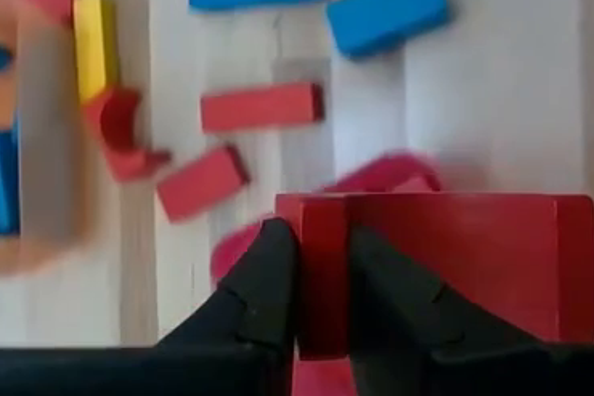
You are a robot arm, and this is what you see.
If this photo were rotated a quarter turn clockwise, which part would the yellow block at (93, 4) end up in, top or bottom?
=> top
Which way would a fan aimed from the red block at (286, 105) at the yellow block at (93, 4) push the air, left or right as seen by the camera?
=> left
Treating the picture as a map oriented with south at the top, which is further south: the yellow block at (93, 4) or the red block at (286, 105)?
=> the yellow block
If you crop this photo a little at a time from the top edge, which of the yellow block at (93, 4) or the red block at (286, 105) gets cut off first?
=> the yellow block
